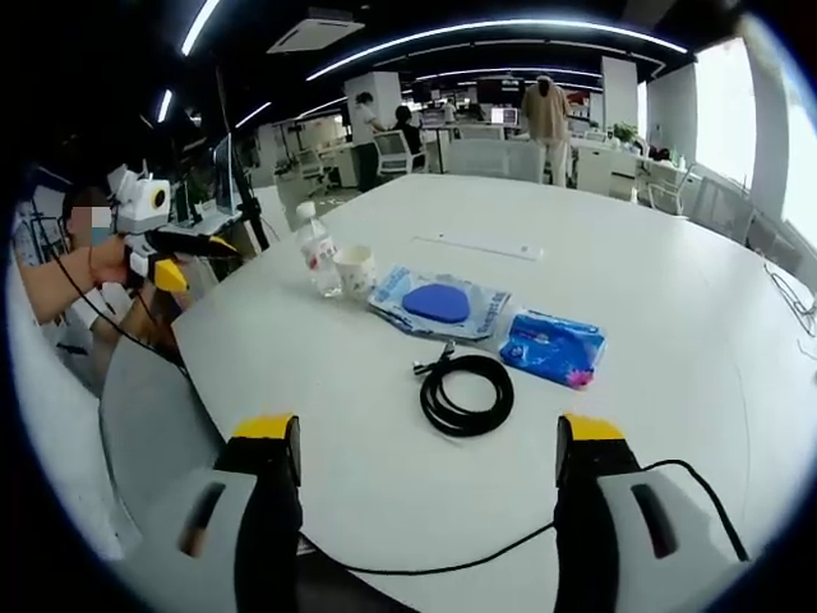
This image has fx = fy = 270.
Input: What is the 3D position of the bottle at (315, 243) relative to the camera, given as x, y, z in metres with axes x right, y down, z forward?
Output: (-0.179, -0.090, 0.423)
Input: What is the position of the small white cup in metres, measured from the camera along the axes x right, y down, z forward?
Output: (-0.102, -0.036, 0.425)
